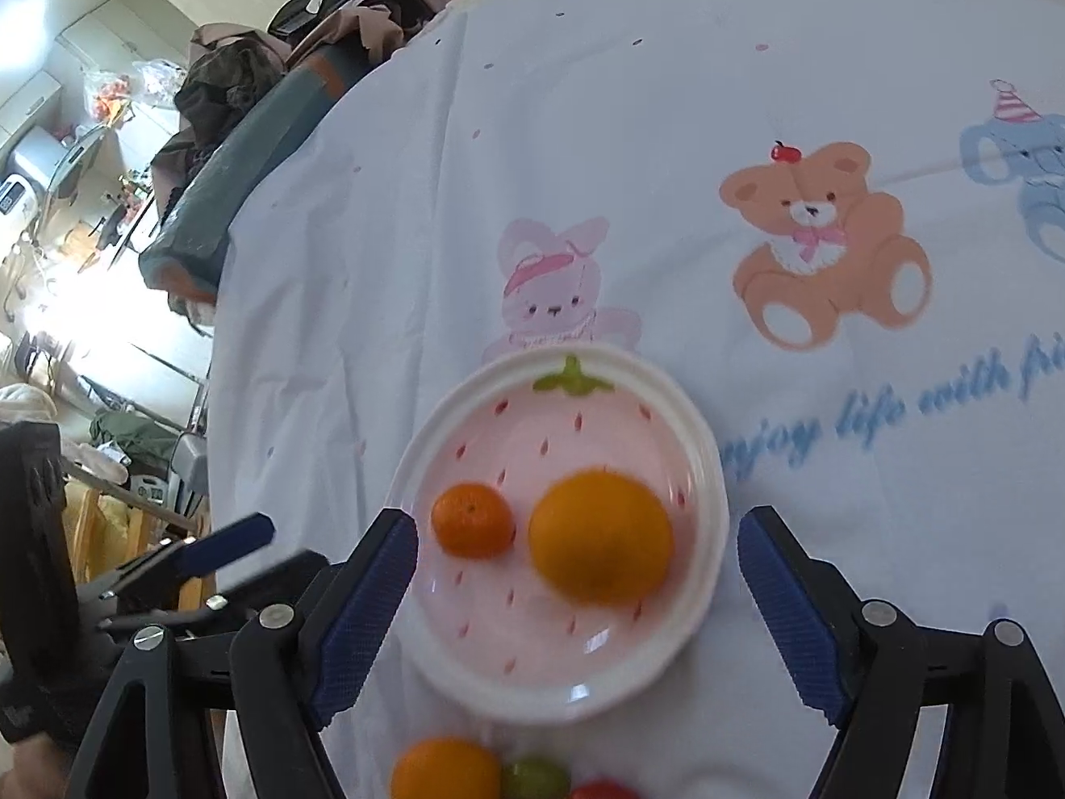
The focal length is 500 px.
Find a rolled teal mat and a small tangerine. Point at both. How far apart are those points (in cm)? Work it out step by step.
Rolled teal mat: pixel (243, 186), depth ≈ 45.8 cm
Small tangerine: pixel (473, 519), depth ≈ 25.0 cm
Offset across the image ≈ 45.7 cm
Depth offset = 45.8 - 25.0 = 20.8 cm
Distance = sqrt(offset across the image^2 + depth offset^2) = sqrt(45.7^2 + 20.8^2) = 50.2 cm
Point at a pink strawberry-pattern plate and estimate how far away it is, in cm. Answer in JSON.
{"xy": [469, 663], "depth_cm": 22.6}
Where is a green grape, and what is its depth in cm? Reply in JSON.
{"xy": [535, 781], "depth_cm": 17.8}
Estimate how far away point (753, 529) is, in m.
0.10
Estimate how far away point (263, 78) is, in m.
0.56
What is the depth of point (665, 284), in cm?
27.3
